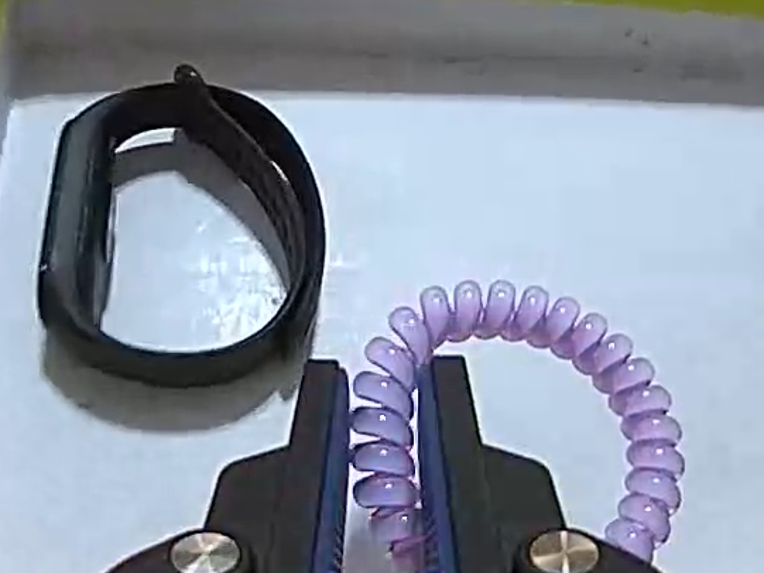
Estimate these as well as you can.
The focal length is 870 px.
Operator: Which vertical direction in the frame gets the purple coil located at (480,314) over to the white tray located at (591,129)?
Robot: Up
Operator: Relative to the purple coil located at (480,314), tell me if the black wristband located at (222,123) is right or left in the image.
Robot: Left
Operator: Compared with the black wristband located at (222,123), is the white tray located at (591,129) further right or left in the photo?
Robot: Right
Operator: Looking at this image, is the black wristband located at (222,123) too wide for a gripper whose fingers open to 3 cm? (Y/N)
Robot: Y
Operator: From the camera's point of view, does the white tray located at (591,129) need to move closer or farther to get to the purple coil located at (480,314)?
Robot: Closer
